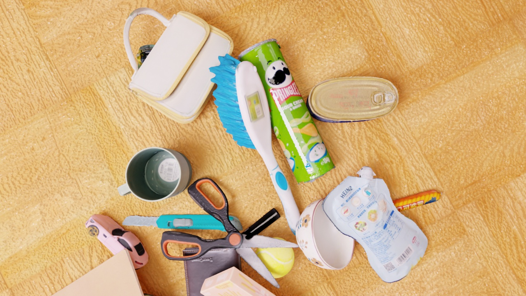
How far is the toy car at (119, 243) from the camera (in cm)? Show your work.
Opposite edges: (88, 219), (148, 261)
True span across the line of sight ≈ 12.2 cm
Span in the image = √((148 − 88)² + (261 − 219)²) = 73 px
Focal length ≈ 380 px
Distance from the camera = focal length × true span / span in the image = 380 × 12.2 / 73 = 63.5 cm
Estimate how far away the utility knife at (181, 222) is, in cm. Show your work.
Opposite edges: (124, 219), (241, 223)
True span across the line of sight ≈ 20.3 cm
Span in the image = √((241 − 124)² + (223 − 219)²) = 117 px
Distance from the camera = focal length × true span / span in the image = 380 × 20.3 / 117 = 65.9 cm
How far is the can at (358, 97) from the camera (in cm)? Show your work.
Opposite edges: (306, 101), (398, 97)
True span across the line of sight ≈ 15.6 cm
Span in the image = √((398 − 306)² + (101 − 97)²) = 92 px
Distance from the camera = focal length × true span / span in the image = 380 × 15.6 / 92 = 64.4 cm
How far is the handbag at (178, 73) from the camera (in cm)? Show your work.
Opposite edges: (123, 38), (214, 84)
True span across the line of sight ≈ 16.7 cm
Span in the image = √((214 − 123)² + (84 − 38)²) = 102 px
Distance from the camera = focal length × true span / span in the image = 380 × 16.7 / 102 = 62.2 cm
